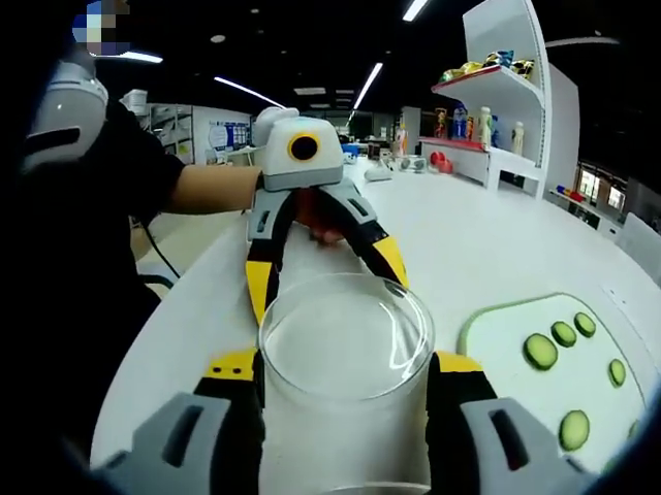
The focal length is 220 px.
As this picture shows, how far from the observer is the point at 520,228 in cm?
32.6

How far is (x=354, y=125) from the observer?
5.91 metres

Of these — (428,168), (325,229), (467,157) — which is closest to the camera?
(325,229)

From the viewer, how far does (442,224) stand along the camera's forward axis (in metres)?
0.32

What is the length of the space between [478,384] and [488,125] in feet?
3.19

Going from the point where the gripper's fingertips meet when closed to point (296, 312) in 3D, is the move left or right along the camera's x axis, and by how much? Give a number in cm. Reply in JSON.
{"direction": "left", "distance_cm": 4.4}

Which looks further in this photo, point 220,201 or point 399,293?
point 220,201

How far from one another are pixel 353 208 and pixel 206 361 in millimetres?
172

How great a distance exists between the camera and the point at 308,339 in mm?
129

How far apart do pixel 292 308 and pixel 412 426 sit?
0.11 metres

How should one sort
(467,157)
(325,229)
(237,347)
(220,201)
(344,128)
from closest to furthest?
(237,347) → (325,229) → (220,201) → (467,157) → (344,128)

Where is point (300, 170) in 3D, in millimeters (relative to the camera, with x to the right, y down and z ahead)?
(-39, -71, 187)

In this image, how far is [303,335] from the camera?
5.19 inches

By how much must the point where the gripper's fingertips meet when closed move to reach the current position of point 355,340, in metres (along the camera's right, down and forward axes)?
(-0.003, 0.003, 0.001)

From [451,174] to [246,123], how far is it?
7.53 m

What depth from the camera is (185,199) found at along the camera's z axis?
0.963 ft

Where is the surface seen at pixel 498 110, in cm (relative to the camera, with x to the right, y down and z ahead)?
(84.0, -74.9, 77.1)

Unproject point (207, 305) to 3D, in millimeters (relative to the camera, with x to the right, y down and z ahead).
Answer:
(-116, 49, 154)

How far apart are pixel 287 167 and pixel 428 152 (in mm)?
1207

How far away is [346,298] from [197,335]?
11.8 centimetres

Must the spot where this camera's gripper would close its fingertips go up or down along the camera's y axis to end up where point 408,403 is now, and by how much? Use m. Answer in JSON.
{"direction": "down", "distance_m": 0.029}

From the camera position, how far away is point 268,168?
18.0 centimetres

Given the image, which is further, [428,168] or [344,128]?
[344,128]

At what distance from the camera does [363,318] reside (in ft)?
0.47

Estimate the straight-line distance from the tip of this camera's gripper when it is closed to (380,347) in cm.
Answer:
1.4

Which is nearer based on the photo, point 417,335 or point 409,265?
point 417,335

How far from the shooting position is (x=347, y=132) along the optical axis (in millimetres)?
6135
